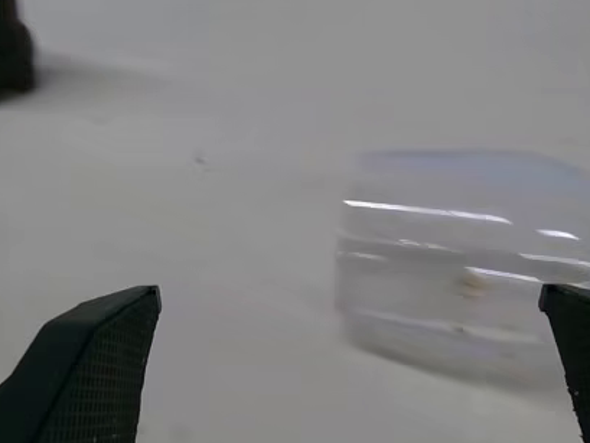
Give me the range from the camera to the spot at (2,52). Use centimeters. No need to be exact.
35cm, roughly.

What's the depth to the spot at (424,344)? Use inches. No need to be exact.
Estimated at 8in.

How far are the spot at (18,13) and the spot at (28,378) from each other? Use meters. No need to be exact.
I'd say 0.36m.

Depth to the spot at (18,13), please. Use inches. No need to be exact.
That's 14in.

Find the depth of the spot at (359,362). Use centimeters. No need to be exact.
20cm or so.

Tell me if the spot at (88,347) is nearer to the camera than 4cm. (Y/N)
N.

